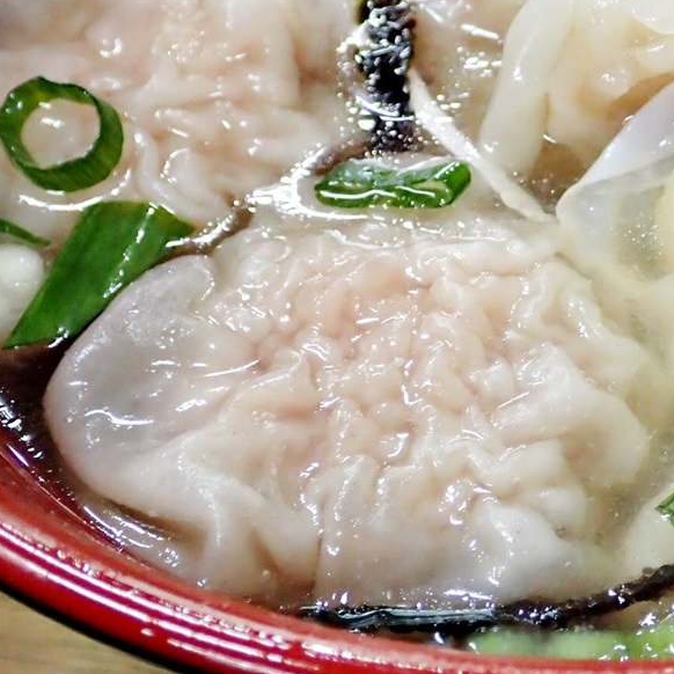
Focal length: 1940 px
**Question:** From the camera, how far is the wonton dumpling seen at (358, 414), in mm? Format: JSON
**Answer:** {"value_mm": 195}

**Question:** What's the distance from my viewpoint to the black seaweed piece seen at (524, 608), in mm? Format: JSON
**Answer:** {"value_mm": 184}

**Question:** Looking at this photo, what's the depth of point (78, 579), in mm? Format: JSON
**Answer:** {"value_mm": 160}

**Question:** need distance the black seaweed piece seen at (524, 608) to the wonton dumpling seen at (358, 414)
Report lengths in mm. Format: JSON
**Answer:** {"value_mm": 27}

**Question:** 300 mm — is point (345, 418) closer than that to the camera? Format: JSON
**Answer:** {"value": true}

**Question:** Tell me the distance from the viewpoint to point (269, 495). Report lengths in mm. Format: JSON
**Answer:** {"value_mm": 191}

